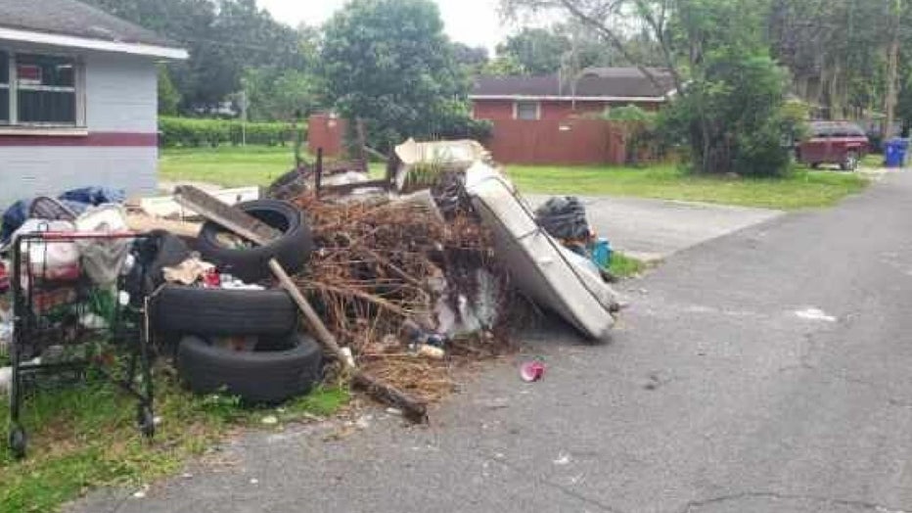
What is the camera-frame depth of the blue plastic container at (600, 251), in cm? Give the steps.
Edge pixels: (602, 237), (602, 268)
Actual span across the view ≈ 36.0 cm
Span in pixels = 268 - 237 = 31 px
Focal length ≈ 950 px
Depth = focal length × actual span / span in pixels = 950 × 36.0 / 31 = 1103.2 cm
